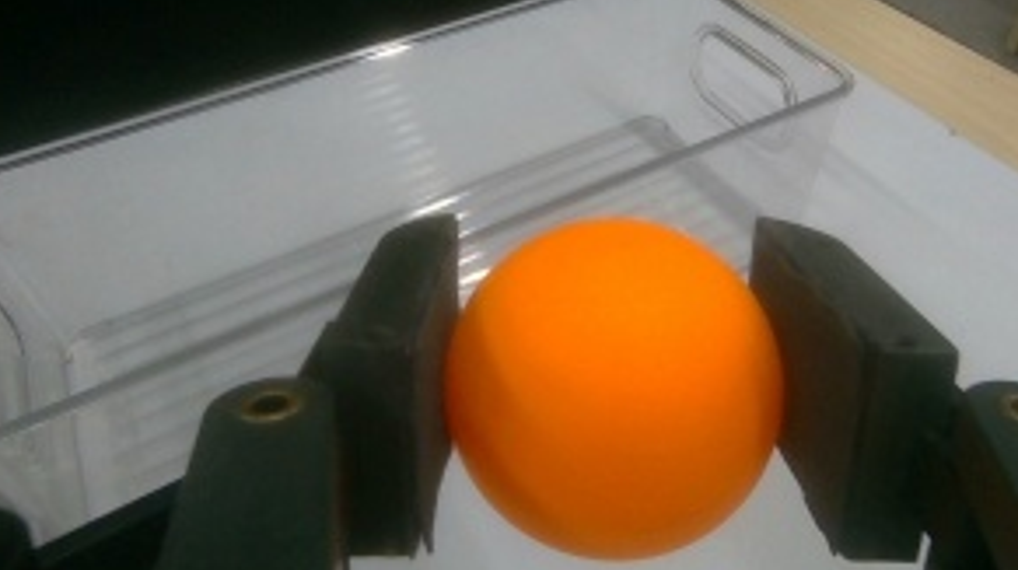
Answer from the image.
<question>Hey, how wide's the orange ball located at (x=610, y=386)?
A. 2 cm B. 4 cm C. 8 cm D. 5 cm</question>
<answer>B</answer>
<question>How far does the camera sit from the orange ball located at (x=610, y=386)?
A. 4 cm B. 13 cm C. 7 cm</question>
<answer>C</answer>
